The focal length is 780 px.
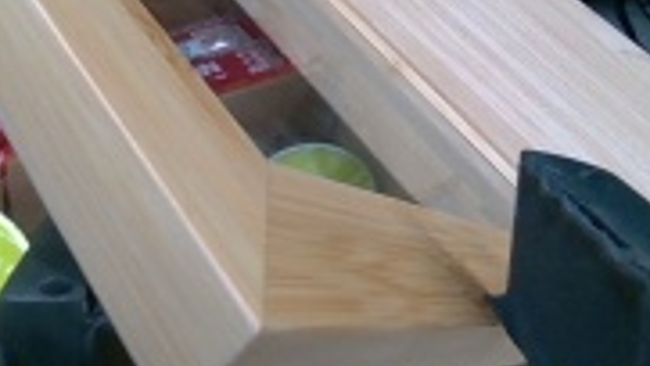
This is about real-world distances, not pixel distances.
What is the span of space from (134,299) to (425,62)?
0.396 meters

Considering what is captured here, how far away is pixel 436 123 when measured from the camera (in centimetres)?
29.8

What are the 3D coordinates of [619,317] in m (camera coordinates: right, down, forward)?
(0.028, 0.013, 0.077)

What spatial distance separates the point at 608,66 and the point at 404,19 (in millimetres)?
130

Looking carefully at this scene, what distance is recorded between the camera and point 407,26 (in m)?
0.467

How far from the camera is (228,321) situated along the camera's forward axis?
62mm

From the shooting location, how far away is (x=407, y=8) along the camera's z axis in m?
0.481

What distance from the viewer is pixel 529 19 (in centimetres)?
50.3

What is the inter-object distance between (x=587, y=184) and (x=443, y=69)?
36.6 cm

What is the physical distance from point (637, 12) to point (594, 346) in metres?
1.907

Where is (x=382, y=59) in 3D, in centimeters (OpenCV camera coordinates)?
(2.3, -5.0, 31.7)

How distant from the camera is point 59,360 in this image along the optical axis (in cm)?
7.1

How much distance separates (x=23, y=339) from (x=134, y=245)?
1.5cm

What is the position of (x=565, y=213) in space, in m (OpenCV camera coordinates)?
(0.026, 0.003, 0.087)

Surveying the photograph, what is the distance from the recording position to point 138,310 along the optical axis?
0.067 meters

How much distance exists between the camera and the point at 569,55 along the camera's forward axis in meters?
0.487

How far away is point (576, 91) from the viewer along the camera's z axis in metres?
0.465
